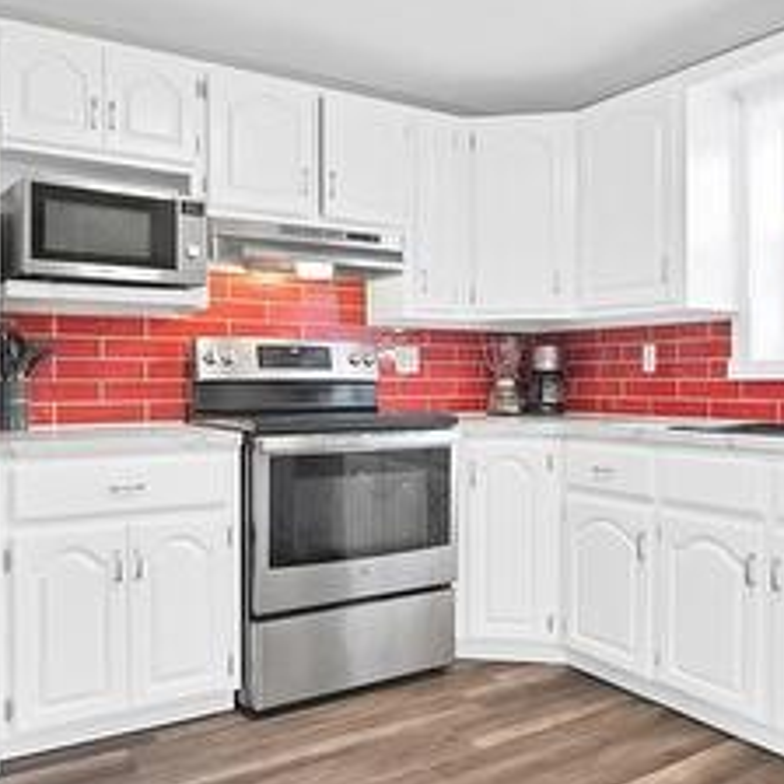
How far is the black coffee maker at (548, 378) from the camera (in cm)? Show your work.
Edge pixels: (545, 341), (545, 415)
True size: about 33.3 cm
Apparent size = 415 - 341 = 74 px
Focal length: about 860 px
Distance = focal length * true size / apparent size = 860 * 33.3 / 74 = 387.0 cm
